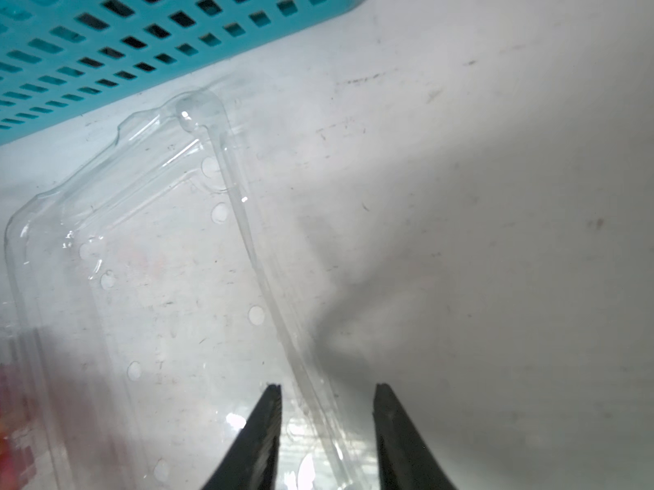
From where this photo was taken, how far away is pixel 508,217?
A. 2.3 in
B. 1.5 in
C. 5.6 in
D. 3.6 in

D

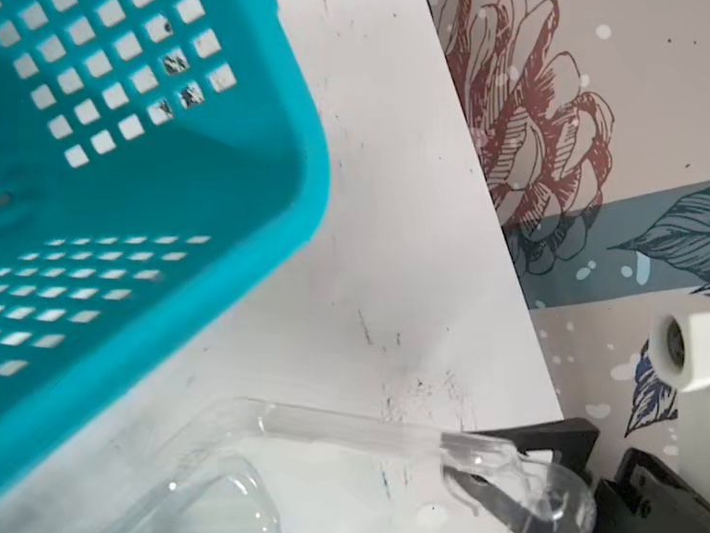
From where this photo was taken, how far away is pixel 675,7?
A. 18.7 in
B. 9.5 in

A

